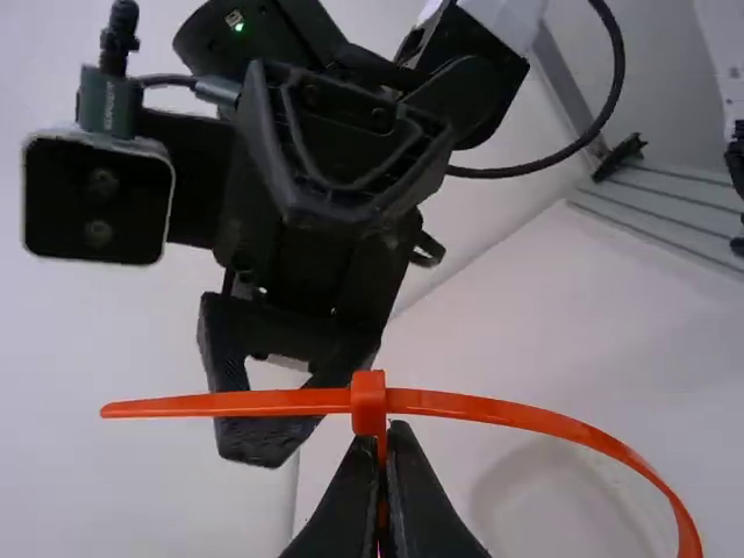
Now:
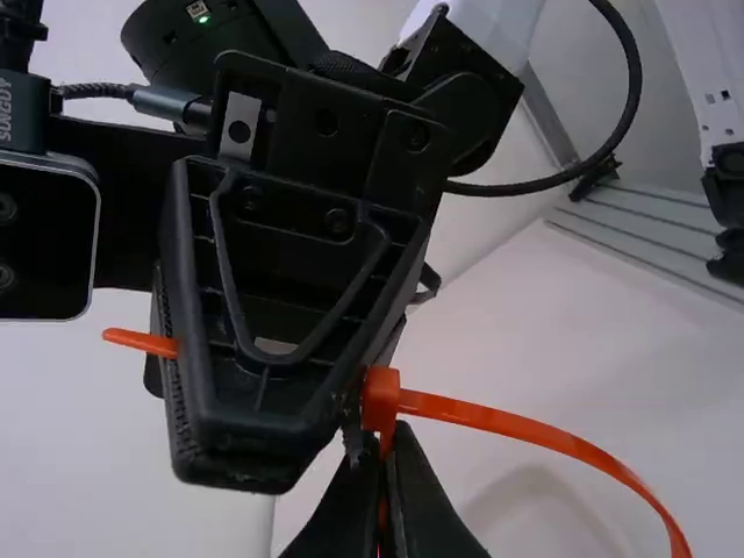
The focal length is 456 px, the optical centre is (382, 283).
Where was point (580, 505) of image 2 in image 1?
[594, 476]
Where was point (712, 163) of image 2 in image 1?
[734, 137]
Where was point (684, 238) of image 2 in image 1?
[707, 218]
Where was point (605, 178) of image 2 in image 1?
[629, 158]
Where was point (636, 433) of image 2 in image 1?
[651, 408]
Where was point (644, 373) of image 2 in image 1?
[662, 351]
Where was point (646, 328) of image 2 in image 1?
[666, 307]
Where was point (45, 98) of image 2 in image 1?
moved
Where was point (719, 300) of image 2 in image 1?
[741, 279]
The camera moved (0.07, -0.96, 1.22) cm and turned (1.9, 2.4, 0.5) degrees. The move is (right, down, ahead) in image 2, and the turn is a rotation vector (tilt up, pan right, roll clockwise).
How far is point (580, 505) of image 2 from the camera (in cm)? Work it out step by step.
In image 1: (594, 476)
Lens distortion: small
Corrected for the turn = (594, 476) rotated by (-1.9, -2.4, -0.5) degrees = (576, 489)
Parallax in y = 489 − 505 = -16 px
Pixels from centre = 489 − 283 = 206 px
Depth = (focal length × move down − pixels from centre × move ahead) ÷ parallax = (456 × (-0.96) − 206 × 1.22) ÷ (-16) = (-437.76 − 251.32) ÷ (-16) = -689.08 ÷ (-16) = 43.1 cm
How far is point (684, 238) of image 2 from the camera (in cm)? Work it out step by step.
In image 1: (707, 218)
Lens distortion: small
Corrected for the turn = (707, 218) rotated by (-1.9, -2.4, -0.5) degrees = (677, 232)
Parallax in x = 677 − 684 = -7 px, too small to triangulate
Depth ≈ 57.7 cm
